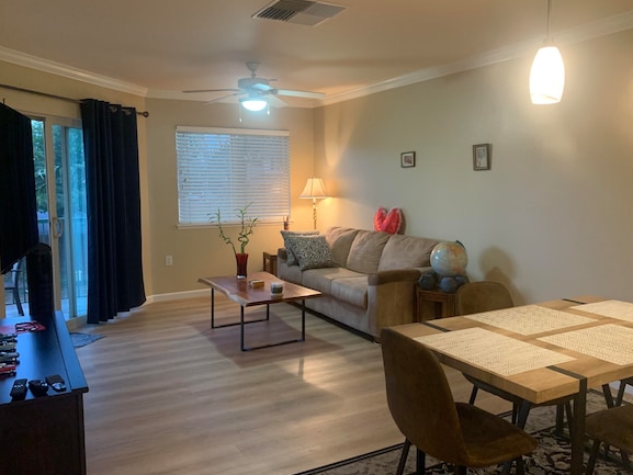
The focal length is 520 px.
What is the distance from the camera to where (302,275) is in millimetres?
5553

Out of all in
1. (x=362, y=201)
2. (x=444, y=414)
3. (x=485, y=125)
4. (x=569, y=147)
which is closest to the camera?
(x=444, y=414)

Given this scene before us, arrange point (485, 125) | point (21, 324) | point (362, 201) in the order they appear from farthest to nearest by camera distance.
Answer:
point (362, 201) → point (485, 125) → point (21, 324)

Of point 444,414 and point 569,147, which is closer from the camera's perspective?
point 444,414

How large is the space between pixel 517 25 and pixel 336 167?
10.8ft

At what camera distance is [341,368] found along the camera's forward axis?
3941 millimetres

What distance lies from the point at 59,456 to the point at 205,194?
14.6ft

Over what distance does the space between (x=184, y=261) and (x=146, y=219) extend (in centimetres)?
69

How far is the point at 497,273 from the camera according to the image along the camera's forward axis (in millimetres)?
4368

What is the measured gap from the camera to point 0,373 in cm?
230

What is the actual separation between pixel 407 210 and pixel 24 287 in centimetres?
365

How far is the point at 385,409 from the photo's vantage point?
322 cm

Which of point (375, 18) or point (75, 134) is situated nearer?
point (375, 18)

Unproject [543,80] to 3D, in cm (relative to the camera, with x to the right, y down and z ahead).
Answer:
(93, -64, 211)

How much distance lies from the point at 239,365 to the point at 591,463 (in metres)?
2.53

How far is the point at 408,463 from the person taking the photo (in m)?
2.61

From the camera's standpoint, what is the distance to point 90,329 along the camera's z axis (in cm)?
502

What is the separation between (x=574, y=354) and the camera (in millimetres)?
1960

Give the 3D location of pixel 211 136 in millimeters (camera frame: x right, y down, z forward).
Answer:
(-1291, -1238, 6349)

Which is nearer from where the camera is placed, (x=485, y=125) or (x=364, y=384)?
(x=364, y=384)

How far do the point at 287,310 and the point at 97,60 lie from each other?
10.1ft

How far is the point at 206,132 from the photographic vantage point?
6.30 metres

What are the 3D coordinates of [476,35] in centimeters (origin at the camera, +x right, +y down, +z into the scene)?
(117, -148, 375)
